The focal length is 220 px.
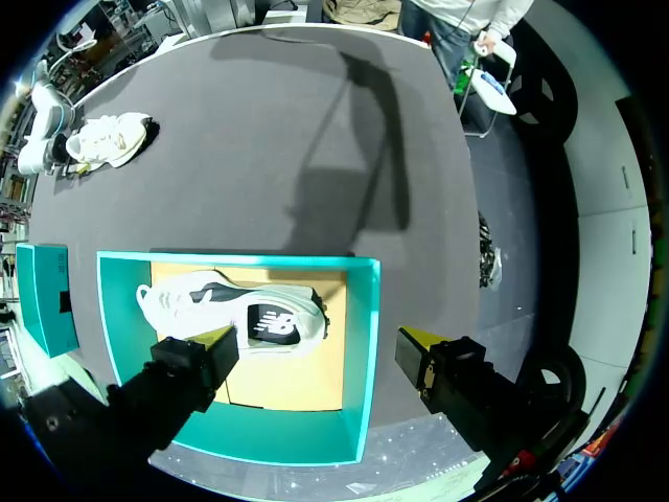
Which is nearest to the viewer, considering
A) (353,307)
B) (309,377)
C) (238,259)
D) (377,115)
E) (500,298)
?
(238,259)

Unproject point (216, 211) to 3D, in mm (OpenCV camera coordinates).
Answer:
(-184, -64, 333)

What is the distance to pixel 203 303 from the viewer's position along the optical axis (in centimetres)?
24.2

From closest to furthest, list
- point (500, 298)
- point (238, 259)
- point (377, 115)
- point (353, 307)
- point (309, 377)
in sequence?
point (238, 259)
point (353, 307)
point (309, 377)
point (377, 115)
point (500, 298)

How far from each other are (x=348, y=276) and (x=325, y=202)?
0.406 feet

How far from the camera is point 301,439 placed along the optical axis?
0.817 feet

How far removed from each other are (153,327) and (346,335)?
0.356m

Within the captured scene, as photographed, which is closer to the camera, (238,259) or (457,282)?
(238,259)

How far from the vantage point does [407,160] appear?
0.368 metres

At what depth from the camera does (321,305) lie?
13.24 inches

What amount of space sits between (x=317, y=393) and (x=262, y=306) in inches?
7.61

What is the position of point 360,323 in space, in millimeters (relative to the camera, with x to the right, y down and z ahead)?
(40, 88, 256)

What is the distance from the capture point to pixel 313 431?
27.1cm

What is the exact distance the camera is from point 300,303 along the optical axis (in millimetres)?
255

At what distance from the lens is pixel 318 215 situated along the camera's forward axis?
349mm

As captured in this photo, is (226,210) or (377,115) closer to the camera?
(226,210)

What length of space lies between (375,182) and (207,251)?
307mm

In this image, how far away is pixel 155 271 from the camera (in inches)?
12.31

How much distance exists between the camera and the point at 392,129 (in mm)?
368

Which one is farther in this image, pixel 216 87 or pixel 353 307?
pixel 216 87

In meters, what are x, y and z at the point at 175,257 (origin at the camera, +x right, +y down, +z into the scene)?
(-0.160, 0.008, 0.193)

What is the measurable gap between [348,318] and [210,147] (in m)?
0.381

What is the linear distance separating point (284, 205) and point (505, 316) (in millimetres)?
1824
